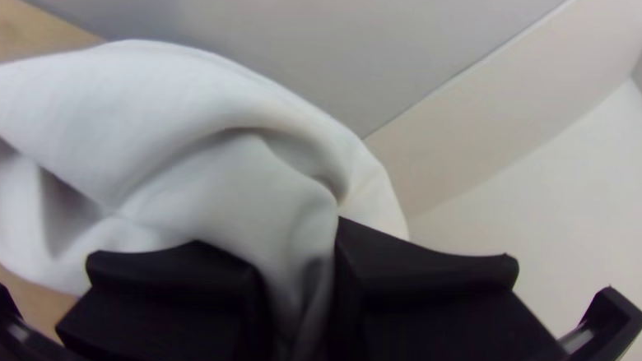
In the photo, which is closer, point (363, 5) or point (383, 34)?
point (363, 5)

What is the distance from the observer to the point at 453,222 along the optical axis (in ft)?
4.294

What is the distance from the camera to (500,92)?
0.541 metres

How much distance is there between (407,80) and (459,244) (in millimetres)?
1119

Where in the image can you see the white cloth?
[115,120]

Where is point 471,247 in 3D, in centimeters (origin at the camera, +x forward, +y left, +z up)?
(125.1, -75.0, -35.7)

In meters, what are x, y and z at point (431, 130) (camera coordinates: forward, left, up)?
(0.618, -0.260, 0.111)

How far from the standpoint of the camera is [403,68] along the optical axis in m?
0.423

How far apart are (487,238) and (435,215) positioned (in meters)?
0.304

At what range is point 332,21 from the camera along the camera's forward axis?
312mm

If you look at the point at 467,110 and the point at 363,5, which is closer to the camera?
the point at 363,5

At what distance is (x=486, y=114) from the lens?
0.621m

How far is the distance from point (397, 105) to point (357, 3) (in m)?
0.252

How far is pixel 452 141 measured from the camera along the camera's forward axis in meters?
0.704

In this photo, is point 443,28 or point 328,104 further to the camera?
point 328,104

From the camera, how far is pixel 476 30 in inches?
14.51

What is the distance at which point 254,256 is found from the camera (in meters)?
0.063

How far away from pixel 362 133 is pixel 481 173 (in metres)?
0.798
